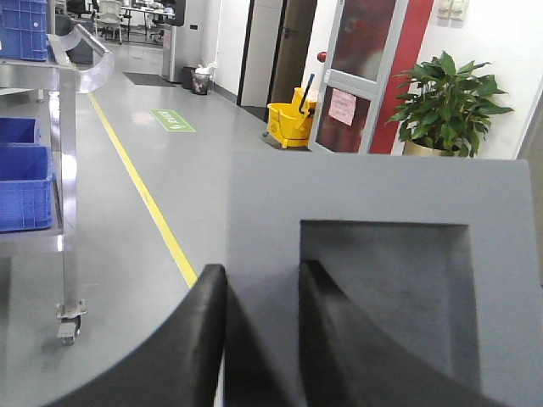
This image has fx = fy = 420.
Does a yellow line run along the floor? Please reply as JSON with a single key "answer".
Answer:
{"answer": "yes"}
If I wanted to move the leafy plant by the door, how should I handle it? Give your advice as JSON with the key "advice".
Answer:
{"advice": "Hold the pot from its base with both hands, keep it upright, and avoid pulling on the leaves or stems."}
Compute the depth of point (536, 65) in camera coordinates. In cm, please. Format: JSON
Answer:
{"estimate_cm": 217}
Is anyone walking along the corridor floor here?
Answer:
No, nobody is there.
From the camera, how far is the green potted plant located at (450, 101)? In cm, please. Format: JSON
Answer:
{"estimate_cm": 230}
